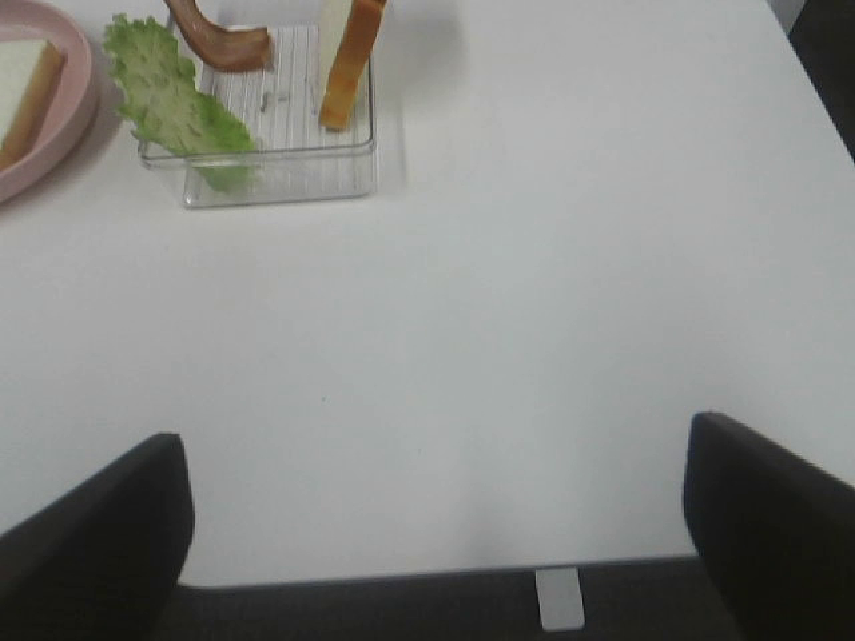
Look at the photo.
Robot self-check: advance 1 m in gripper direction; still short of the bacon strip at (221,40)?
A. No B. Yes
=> A
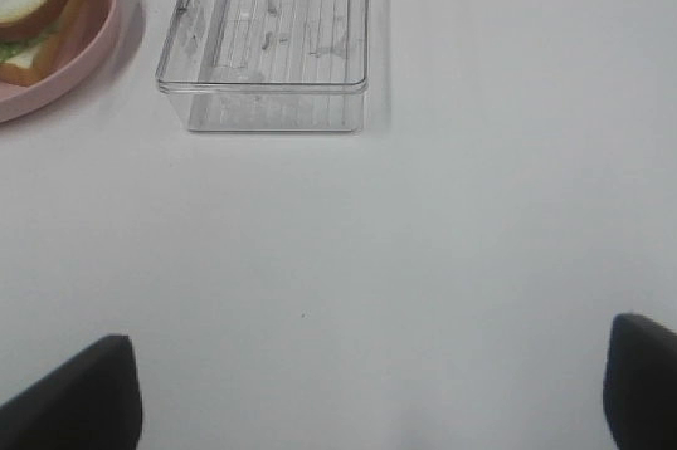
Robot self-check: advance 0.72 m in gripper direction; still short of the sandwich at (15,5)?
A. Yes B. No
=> B
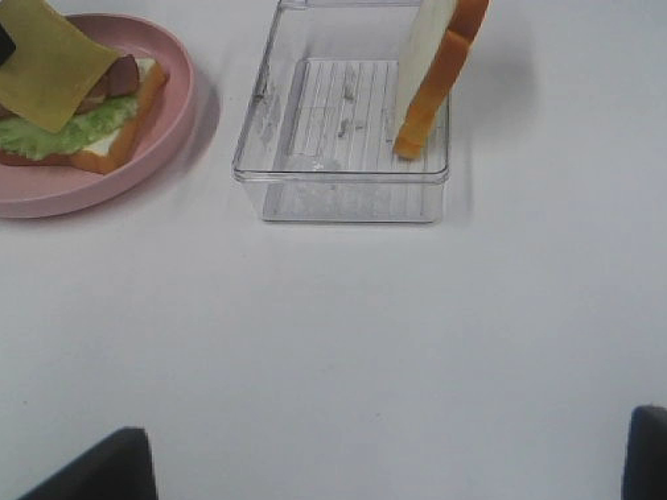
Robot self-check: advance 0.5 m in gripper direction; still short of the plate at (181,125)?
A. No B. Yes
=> A
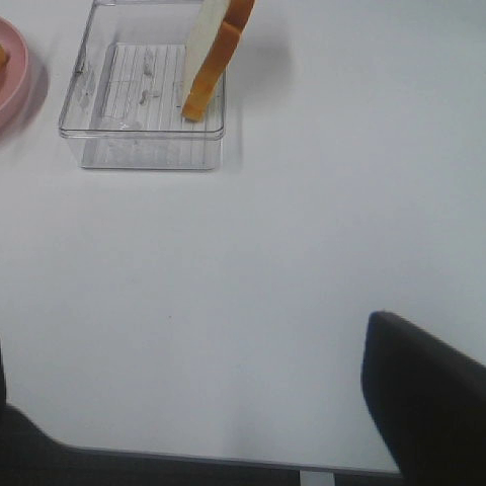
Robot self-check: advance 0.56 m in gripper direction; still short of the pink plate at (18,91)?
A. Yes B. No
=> B
